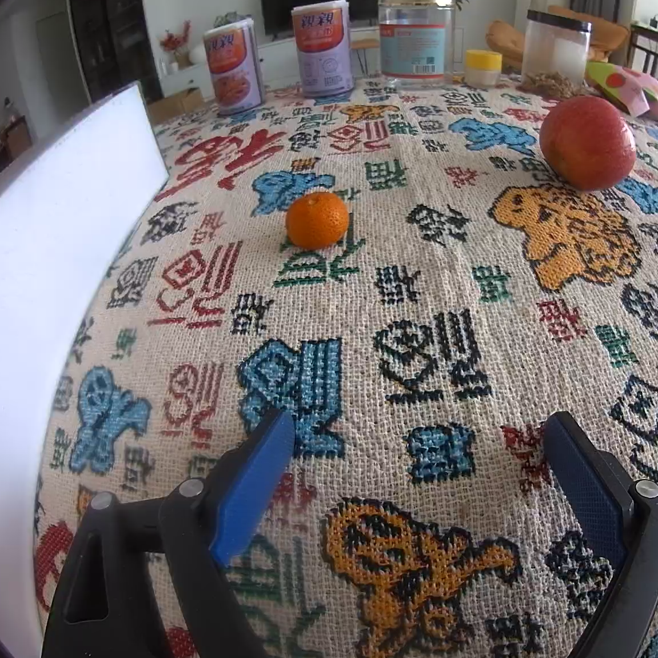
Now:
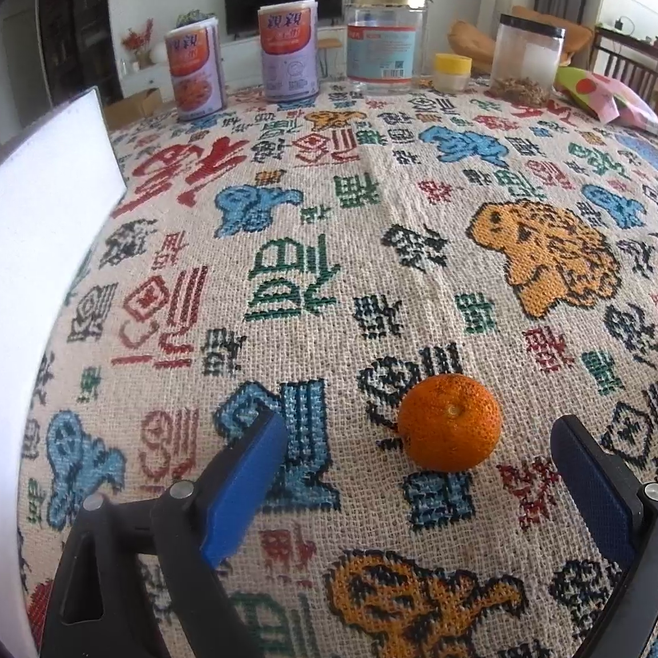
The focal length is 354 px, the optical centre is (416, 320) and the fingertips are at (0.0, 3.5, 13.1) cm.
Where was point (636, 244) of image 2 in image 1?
out of view
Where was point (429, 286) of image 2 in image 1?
[447, 258]
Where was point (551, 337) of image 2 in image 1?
[565, 309]
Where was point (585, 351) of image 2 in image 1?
[599, 324]
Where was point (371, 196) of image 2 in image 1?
[399, 179]
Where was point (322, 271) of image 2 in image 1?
[349, 244]
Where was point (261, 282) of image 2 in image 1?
[291, 254]
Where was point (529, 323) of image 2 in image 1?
[543, 295]
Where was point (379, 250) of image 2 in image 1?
[403, 226]
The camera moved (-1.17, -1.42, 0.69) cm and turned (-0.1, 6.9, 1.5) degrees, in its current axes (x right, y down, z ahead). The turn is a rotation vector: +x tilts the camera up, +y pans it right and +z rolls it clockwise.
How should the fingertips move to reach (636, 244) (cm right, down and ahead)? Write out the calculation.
Match in image 1: out of view, so can't triangulate
Estimated depth ≈ 19.3 cm
Right of the camera ≈ 14.2 cm
Down from the camera ≈ -4.9 cm
From the fingertips = (right, down, depth) - fingertips = (14.2, -4.9, 19.3) - (0.0, 3.5, 13.1) = (14.2, -8.4, 6.2) cm
Between the fingers? no
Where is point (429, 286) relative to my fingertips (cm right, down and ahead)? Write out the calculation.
Match in image 1: (447, 258)
Lens distortion: small
Without the rotation = (447, 258) rotated by (0.1, -6.9, -1.5) degrees = (403, 257)
Shift in y = 257 - 286 = -29 px
Pixels from centre = 257 - 320 = -63 px
Depth = (focal length * move down - pixels from centre * move ahead) / shift = (354 * (-1.42) - (-63) * 0.69) / (-29) = (-502.68 - (-43.47)) / (-29) = -459.21 / (-29) = 15.8 cm
Right of the camera = (x - centre x) * depth / focal length = (429 - 416) * 15.8 / 354 = 0.6 cm
Down from the camera = (y - centre y) * depth / focal length = (286 - 320) * 15.8 / 354 = -1.5 cm
From the fingertips = (right, down, depth) - fingertips = (0.6, -1.5, 15.8) - (0.0, 3.5, 13.1) = (0.6, -5.0, 2.7) cm
Between the fingers? no
